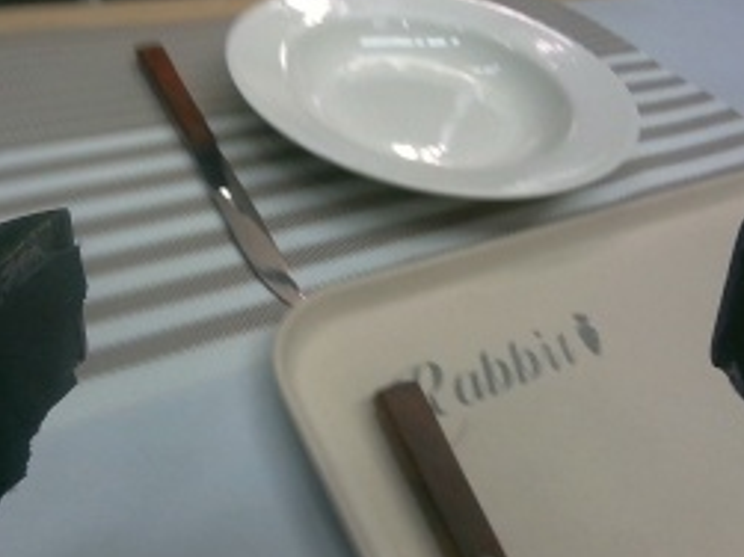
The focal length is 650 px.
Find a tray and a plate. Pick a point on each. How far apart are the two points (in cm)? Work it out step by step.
Tray: pixel (543, 327), depth: about 25.2 cm
Plate: pixel (419, 84), depth: about 37.6 cm
Offset across the image: about 12.5 cm
Depth offset = 37.6 - 25.2 = 12.4 cm
Distance = sqrt(offset across the image^2 + depth offset^2) = sqrt(12.5^2 + 12.4^2) = 17.6 cm
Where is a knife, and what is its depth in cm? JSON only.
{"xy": [256, 247], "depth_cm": 26.5}
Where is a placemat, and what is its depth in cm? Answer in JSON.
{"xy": [57, 131], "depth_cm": 30.9}
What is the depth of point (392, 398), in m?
0.21
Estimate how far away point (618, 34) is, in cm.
49.5
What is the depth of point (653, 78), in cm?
44.2
